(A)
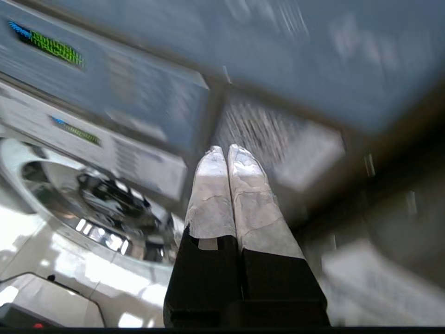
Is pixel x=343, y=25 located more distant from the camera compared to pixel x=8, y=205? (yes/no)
No
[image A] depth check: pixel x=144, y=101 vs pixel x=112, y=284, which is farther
Pixel x=112, y=284
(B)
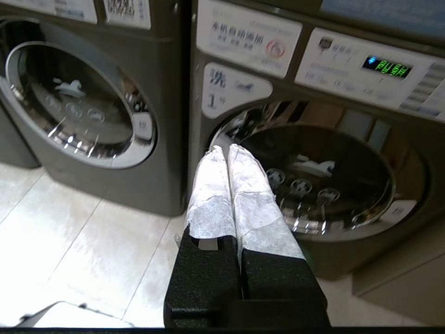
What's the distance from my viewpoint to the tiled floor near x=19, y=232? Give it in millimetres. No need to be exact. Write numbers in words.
One thousand two hundred eight millimetres
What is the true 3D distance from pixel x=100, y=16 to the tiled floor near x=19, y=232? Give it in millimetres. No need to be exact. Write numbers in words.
One thousand twenty-eight millimetres
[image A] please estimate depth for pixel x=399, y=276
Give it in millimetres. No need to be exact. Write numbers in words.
Three hundred forty-seven millimetres
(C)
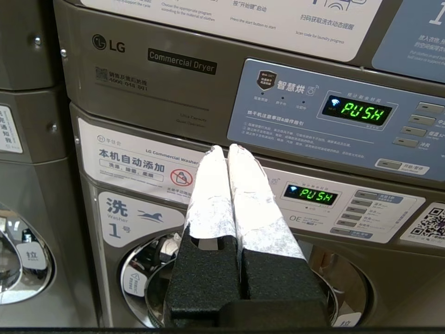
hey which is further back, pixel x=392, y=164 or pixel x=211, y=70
Pixel x=392, y=164
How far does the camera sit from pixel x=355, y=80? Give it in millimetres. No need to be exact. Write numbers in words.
Three hundred twenty-two millimetres
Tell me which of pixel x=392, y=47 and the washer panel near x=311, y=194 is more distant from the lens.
The washer panel near x=311, y=194
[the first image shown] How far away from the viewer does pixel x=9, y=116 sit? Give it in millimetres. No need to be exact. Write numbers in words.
Four hundred seven millimetres
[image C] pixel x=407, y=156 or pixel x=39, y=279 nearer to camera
Pixel x=407, y=156
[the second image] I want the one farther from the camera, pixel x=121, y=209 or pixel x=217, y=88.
Pixel x=121, y=209
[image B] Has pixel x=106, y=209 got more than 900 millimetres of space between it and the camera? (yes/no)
Yes
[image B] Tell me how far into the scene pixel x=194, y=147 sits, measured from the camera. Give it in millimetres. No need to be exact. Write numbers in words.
Eight hundred sixty-eight millimetres
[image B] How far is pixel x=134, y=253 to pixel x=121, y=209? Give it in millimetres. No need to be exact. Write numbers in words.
Two hundred thirteen millimetres
